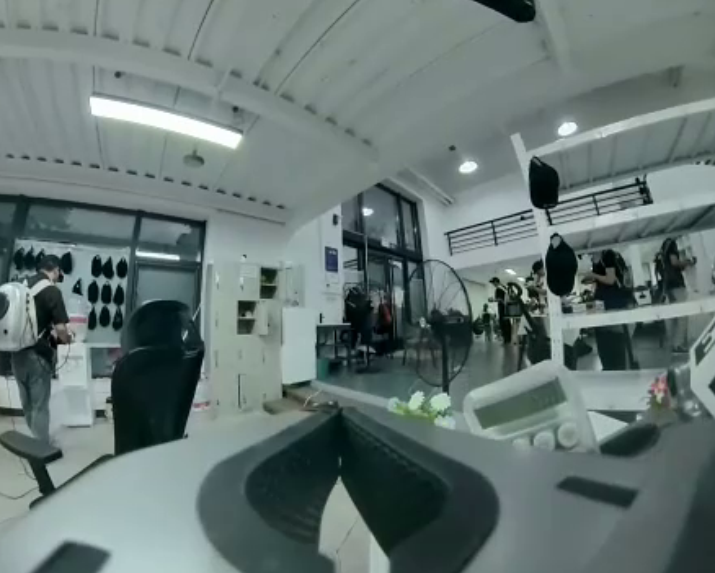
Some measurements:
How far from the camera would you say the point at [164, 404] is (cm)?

57.7 centimetres

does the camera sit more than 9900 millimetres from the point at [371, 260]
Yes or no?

no

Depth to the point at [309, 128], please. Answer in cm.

187.4 centimetres

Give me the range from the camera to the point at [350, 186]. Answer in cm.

285.9 centimetres

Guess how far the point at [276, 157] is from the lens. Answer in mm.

2491 millimetres

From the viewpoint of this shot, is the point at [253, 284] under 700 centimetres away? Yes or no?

yes

